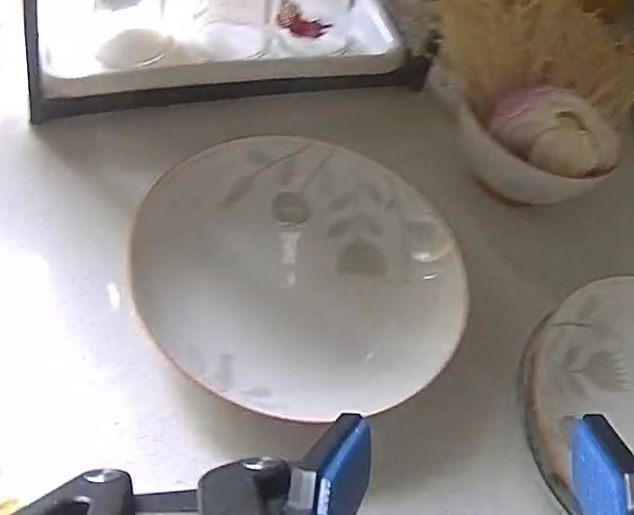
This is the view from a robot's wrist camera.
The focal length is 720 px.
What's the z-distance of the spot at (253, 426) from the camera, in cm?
35.8 cm.
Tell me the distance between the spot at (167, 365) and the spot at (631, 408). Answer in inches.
10.5 in.
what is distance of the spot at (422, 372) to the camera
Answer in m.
0.365 m.
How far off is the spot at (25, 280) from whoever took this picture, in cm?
37.8 cm.
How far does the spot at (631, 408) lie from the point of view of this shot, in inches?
15.5 in.
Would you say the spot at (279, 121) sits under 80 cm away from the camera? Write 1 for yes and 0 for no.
1
